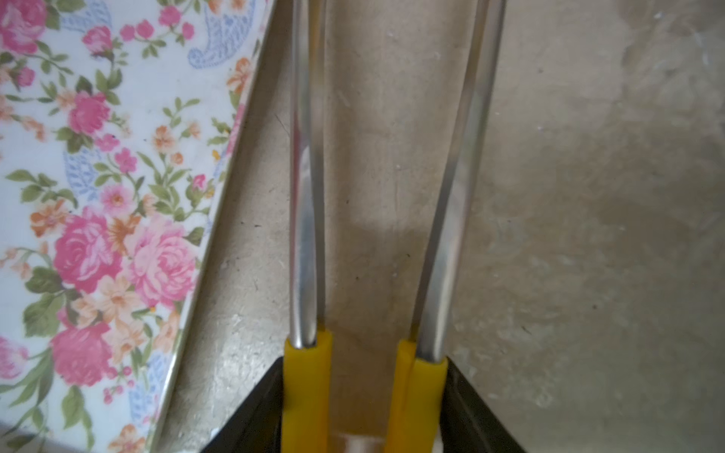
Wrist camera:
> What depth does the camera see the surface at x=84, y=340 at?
10.6 cm
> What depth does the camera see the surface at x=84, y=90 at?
10.8 cm
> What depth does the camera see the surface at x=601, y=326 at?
10.4 cm
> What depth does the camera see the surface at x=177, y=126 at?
10.7 cm
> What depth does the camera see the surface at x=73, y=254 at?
10.7 cm
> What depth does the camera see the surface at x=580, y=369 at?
10.4 cm
